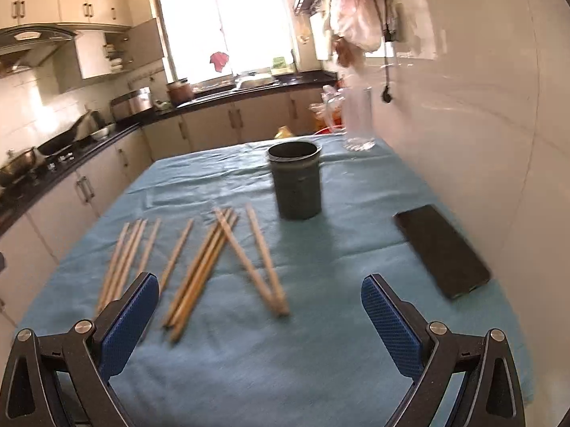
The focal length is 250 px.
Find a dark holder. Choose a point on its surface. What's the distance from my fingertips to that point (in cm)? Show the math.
Where the fingertips would meet: pixel (261, 271), depth ≈ 12.9 cm
Dark holder: pixel (294, 162), depth ≈ 31.8 cm
Forward = object depth - fingertip depth = 31.8 - 12.9 = 18.9 cm
Right of the fingertips ≈ 4.4 cm
Down from the fingertips ≈ -9.0 cm
Total distance = √(forward² + right² + down²) = √(18.9² + 4.4² + (-9.0)²) = 21.4 cm
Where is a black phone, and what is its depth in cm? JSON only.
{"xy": [456, 269], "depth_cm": 21.0}
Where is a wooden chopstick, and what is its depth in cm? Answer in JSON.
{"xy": [279, 292], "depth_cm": 24.9}
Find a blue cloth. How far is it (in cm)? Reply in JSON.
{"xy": [314, 377], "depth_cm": 16.7}
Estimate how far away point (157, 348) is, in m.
0.211
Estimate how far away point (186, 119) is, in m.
1.599
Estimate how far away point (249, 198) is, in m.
0.447
